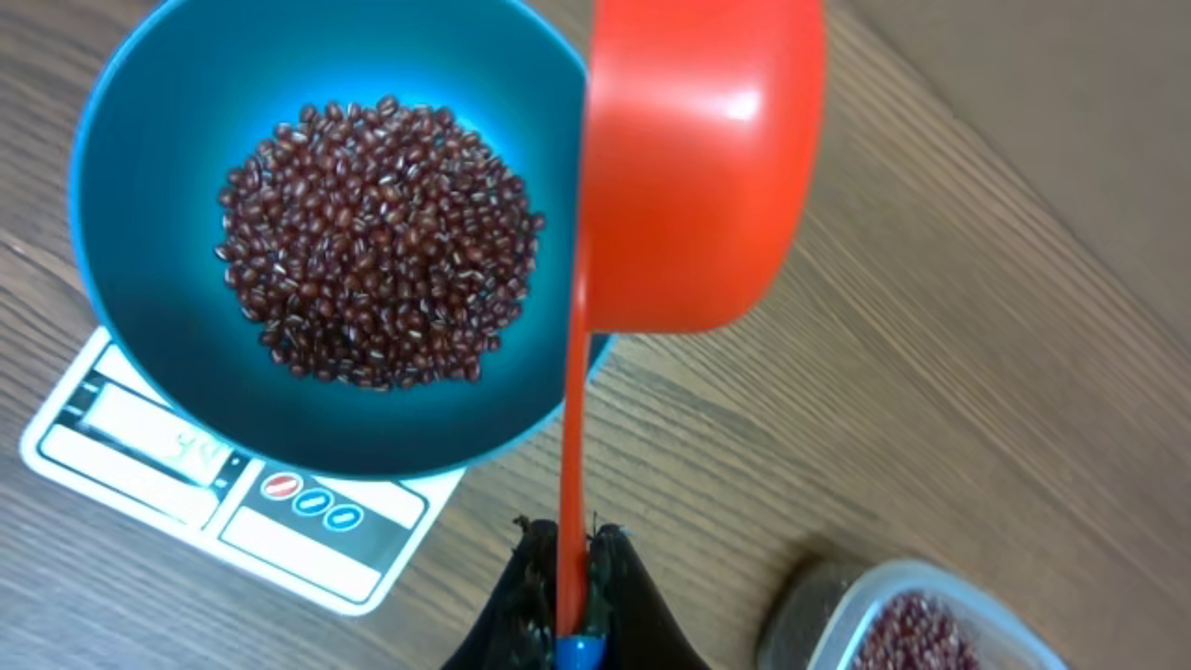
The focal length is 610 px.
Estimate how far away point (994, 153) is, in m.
0.40
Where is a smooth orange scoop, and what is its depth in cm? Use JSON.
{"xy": [709, 66], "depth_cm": 8.4}
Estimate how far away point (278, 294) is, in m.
0.22
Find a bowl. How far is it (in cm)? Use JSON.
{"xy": [220, 66], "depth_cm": 19.9}
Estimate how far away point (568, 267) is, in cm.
25.1
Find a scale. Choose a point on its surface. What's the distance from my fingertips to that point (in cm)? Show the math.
Where the fingertips would meet: at (589, 555), depth ~ 9.5 cm
Scale: at (324, 533), depth ~ 25.7 cm
Ahead = object depth - fingertip depth = 25.7 - 9.5 = 16.2 cm
Right of the fingertips ~ -11.3 cm
Down from the fingertips ~ 5.1 cm
Straight-line distance = sqrt(ahead**2 + right**2 + down**2) = sqrt(16.2**2 + (-11.3)**2 + 5.1**2) = 20.4 cm
